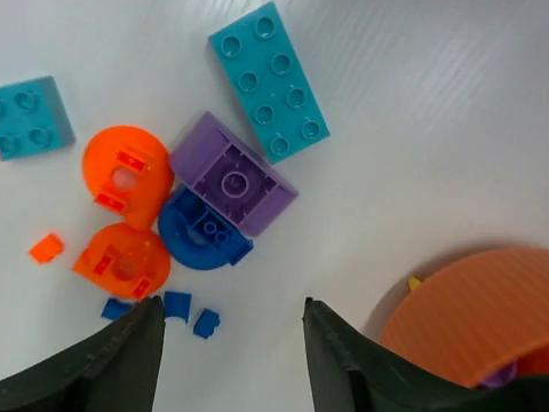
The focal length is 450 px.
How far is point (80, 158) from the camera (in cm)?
22.8
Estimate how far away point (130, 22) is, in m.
0.202
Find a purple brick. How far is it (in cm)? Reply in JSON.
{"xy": [216, 166], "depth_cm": 21.5}
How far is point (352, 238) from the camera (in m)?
0.253
